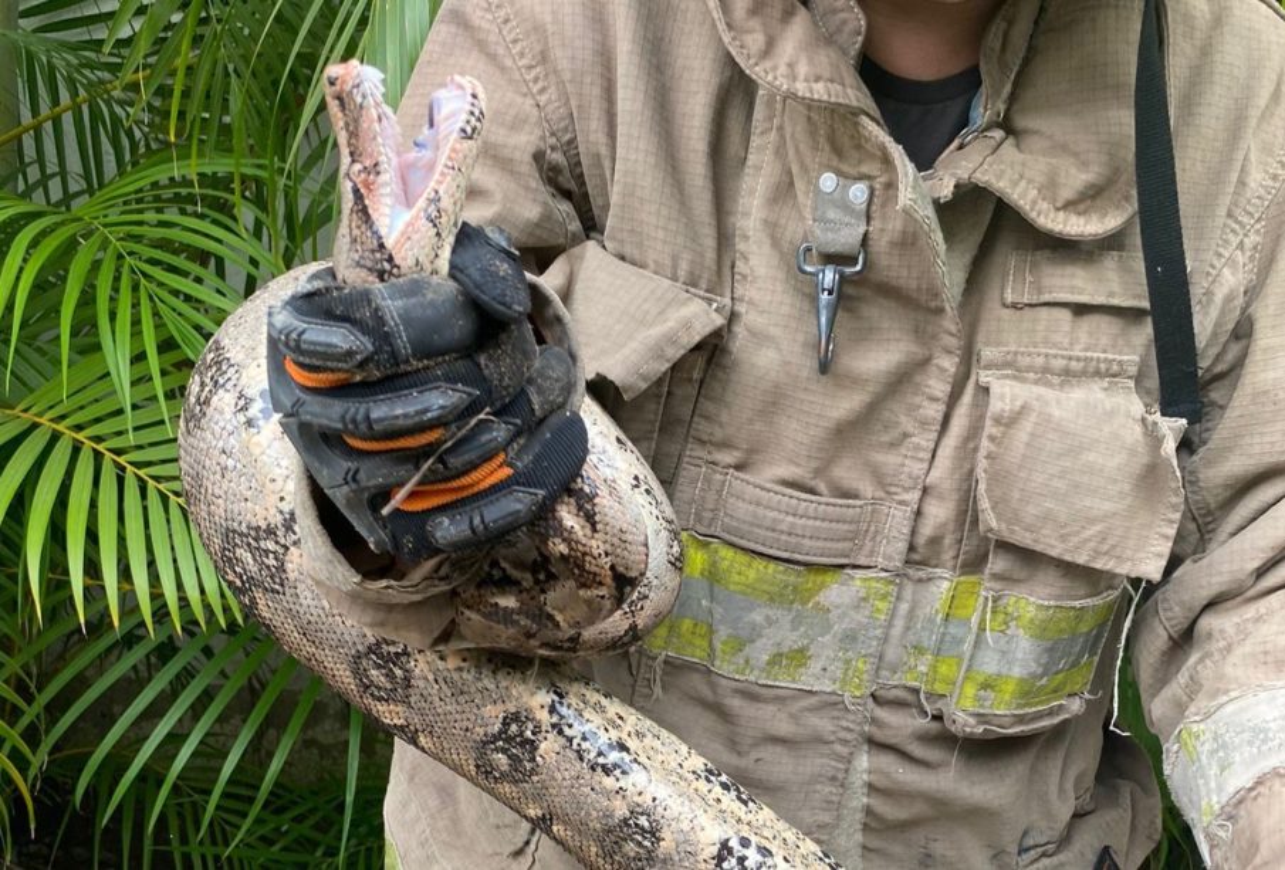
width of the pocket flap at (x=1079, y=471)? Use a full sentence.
The span of the pocket flap at (x=1079, y=471) from edge to edge is 0.11 meters.
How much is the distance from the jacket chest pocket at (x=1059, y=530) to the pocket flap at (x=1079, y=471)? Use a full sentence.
The jacket chest pocket at (x=1059, y=530) and the pocket flap at (x=1079, y=471) sit about 0.04 meters from each other.
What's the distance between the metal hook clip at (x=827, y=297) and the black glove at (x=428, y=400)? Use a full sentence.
The vector from the metal hook clip at (x=827, y=297) to the black glove at (x=428, y=400) has a length of 0.35 meters.
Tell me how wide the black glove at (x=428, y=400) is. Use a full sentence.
The span of the black glove at (x=428, y=400) from edge to edge is 0.13 meters.
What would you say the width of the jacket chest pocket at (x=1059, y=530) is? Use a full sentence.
From the image, the width of the jacket chest pocket at (x=1059, y=530) is estimated at 0.11 meters.
